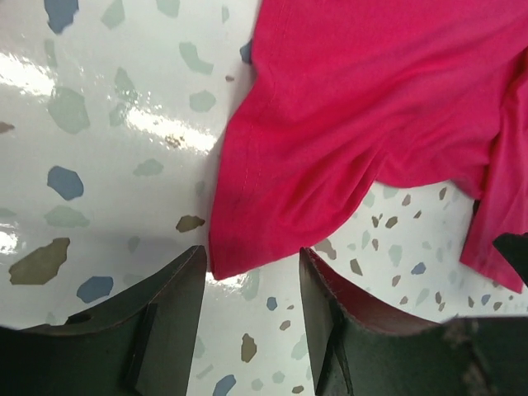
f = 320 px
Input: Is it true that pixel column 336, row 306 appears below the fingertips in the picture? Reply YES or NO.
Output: YES
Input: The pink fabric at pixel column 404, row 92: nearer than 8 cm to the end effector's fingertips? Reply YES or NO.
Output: NO
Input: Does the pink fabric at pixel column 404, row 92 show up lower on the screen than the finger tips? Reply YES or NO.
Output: NO
